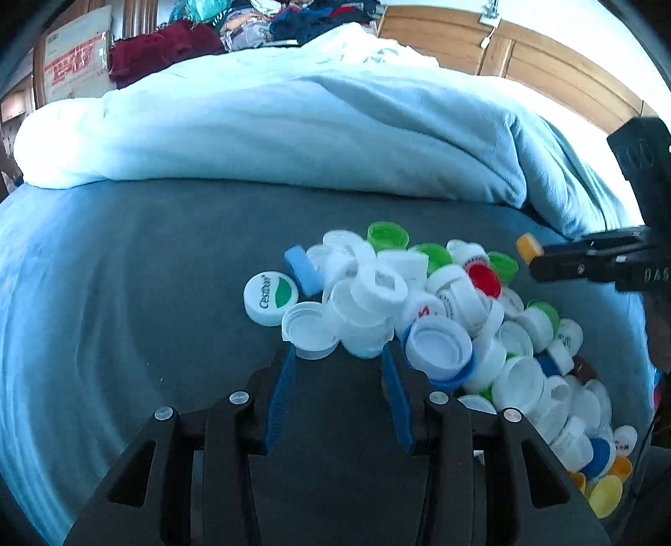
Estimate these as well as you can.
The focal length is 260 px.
In this image, the depth of the pale blue duvet @ (293, 125) is roughly 23.7 cm.
The green swoosh label @ (283, 293) lies at roughly 14.3 cm from the camera.
The camera depth at the dark grey sheet @ (167, 260) is 15.7 cm.
Of the surface at (403, 490) and the light blue cap @ (302, 270), the one in front from the camera's view is the surface at (403, 490).
The real-world distance between the light blue cap @ (302, 270) and the green swoosh label @ (283, 293) is approximately 1.7 cm.
Comparing the upturned white cap @ (309, 330) and the surface at (457, 439), the smaller distance from the camera belongs to the surface at (457, 439).
